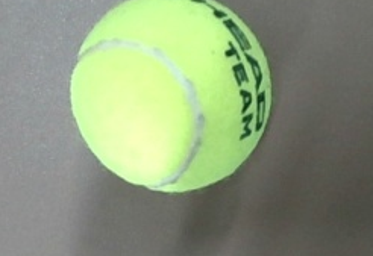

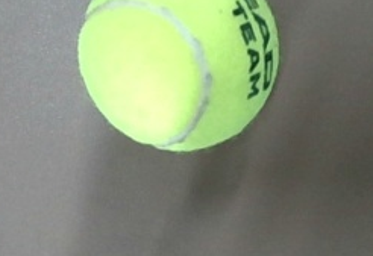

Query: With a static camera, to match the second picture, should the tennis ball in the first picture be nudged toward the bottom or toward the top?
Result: toward the top
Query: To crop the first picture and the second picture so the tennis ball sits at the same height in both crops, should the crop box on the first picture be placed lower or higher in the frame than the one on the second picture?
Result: lower
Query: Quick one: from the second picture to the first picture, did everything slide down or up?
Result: down
